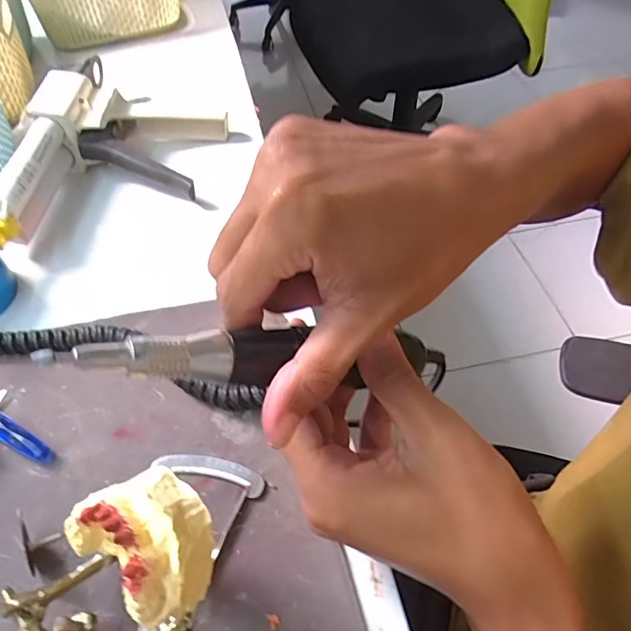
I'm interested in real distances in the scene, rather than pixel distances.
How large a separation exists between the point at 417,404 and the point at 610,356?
0.41 metres

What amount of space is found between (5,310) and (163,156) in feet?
0.61

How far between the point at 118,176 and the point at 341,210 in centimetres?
31.4

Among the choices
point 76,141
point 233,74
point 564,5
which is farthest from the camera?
point 564,5

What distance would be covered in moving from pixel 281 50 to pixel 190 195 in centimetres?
216.8

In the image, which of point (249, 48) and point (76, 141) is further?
point (249, 48)

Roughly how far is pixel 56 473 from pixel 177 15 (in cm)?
53.2

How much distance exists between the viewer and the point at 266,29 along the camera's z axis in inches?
86.09

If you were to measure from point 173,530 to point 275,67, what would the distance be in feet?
7.75

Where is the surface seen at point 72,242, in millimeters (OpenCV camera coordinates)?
(-186, -56, 368)

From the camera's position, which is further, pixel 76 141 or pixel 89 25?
pixel 89 25

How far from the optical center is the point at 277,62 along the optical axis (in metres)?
2.20

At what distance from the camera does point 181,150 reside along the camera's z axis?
427 millimetres

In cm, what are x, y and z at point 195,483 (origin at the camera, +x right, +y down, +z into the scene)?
(-6.3, 8.9, 25.3)

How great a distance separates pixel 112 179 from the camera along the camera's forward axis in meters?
0.41

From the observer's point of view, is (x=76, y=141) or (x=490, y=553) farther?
(x=76, y=141)

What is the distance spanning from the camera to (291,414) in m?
0.17

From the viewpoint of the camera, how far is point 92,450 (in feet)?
0.86

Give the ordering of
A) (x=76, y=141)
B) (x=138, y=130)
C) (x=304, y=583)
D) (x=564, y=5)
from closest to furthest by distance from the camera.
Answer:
1. (x=304, y=583)
2. (x=76, y=141)
3. (x=138, y=130)
4. (x=564, y=5)

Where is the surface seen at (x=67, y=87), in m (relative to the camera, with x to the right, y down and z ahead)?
(-0.198, -0.181, 0.391)

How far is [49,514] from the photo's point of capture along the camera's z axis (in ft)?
0.79

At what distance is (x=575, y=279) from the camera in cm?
129.8

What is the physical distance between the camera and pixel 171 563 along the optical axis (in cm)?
16.7
